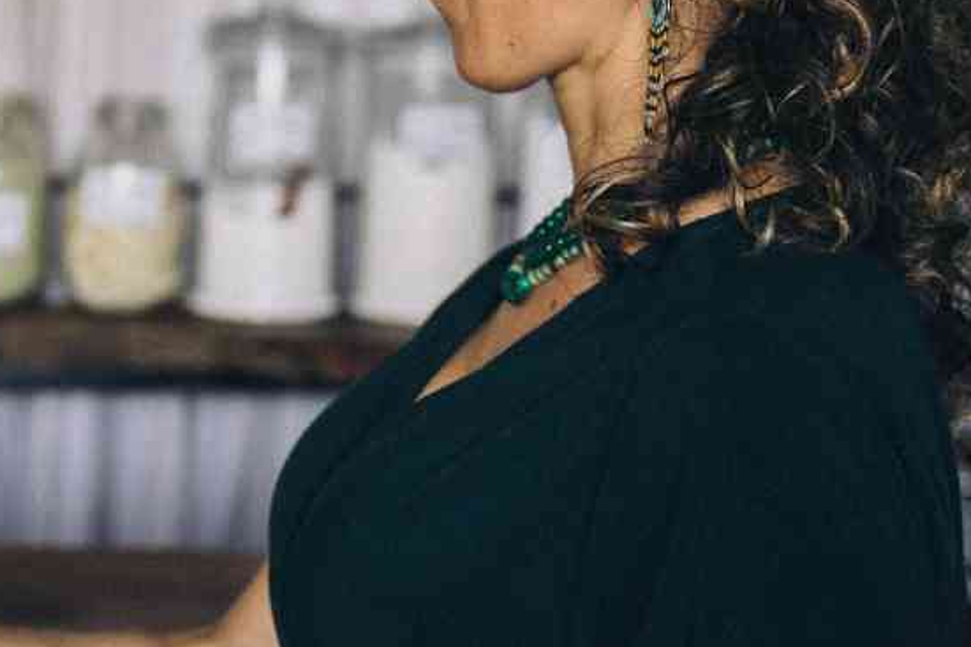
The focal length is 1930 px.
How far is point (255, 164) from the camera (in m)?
2.236
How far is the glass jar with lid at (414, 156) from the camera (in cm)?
221.3
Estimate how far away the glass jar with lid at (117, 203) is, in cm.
222.7
